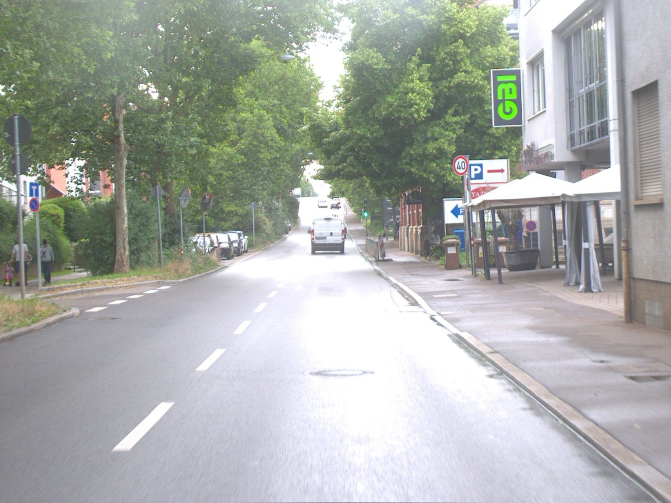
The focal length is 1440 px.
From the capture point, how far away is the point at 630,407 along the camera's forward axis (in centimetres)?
1147

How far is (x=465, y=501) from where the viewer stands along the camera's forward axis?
7955 mm

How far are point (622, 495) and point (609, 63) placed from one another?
90.1 feet

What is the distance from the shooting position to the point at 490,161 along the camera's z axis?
2046 inches

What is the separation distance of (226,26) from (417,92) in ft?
34.3

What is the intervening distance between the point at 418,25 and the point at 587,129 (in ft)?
88.5

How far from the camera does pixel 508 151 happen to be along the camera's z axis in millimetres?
60454

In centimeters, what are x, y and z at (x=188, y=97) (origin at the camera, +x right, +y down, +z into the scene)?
(-576, -604, 5650)

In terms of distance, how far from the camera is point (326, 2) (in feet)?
186

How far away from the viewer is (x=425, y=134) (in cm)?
6147

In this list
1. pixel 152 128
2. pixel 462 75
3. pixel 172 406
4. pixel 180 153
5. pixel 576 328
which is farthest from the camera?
pixel 462 75

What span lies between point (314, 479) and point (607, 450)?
7.24ft

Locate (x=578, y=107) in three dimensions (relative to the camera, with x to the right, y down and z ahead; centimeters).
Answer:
(662, -389, 3904)

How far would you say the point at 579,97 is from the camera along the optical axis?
39002mm

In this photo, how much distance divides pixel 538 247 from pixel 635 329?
25.6 m

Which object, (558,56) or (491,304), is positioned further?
(558,56)

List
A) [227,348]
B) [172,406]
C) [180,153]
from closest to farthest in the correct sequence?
[172,406], [227,348], [180,153]

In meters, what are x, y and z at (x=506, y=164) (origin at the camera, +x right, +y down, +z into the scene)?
(6.20, -3.12, 51.96)

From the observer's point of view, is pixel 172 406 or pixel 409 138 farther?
pixel 409 138

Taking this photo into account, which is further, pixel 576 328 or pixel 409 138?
pixel 409 138

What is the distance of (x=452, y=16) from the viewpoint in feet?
203

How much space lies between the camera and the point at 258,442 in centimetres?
1036

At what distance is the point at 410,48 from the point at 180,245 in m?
13.9
